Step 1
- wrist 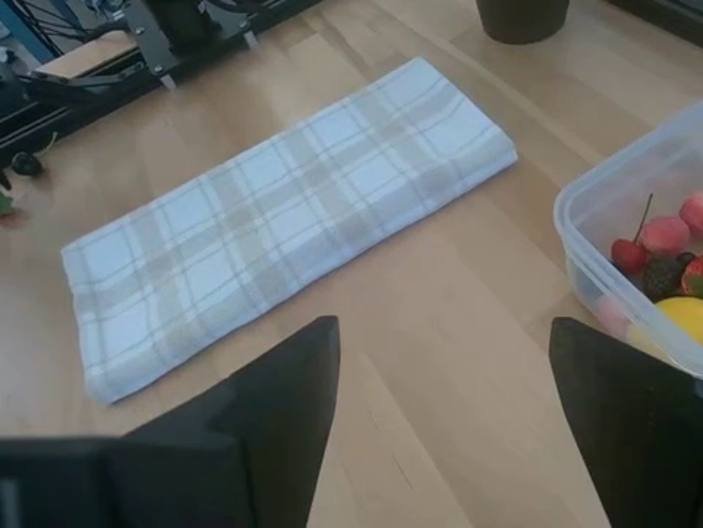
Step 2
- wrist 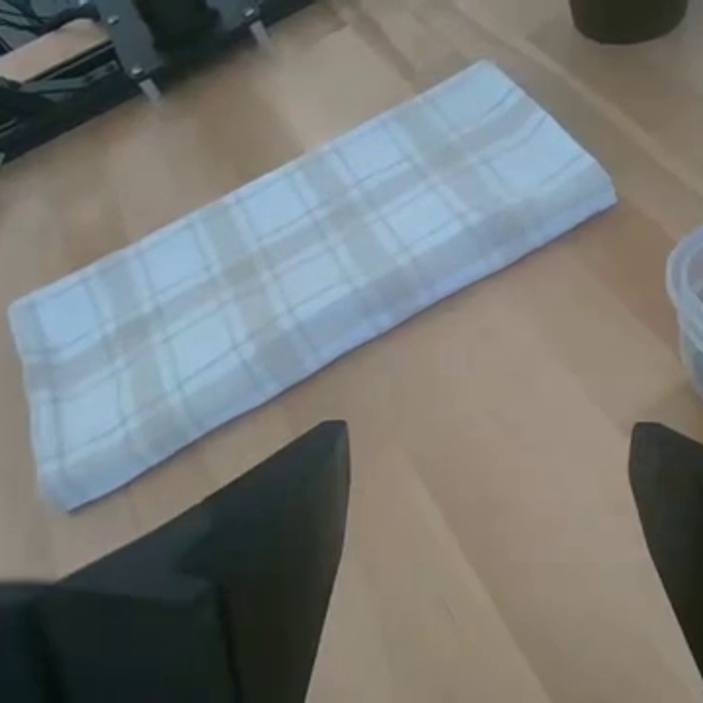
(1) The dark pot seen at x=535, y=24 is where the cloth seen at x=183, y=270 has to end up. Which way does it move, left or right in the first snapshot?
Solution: right
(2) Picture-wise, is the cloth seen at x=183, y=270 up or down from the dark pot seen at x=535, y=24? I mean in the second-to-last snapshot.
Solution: down
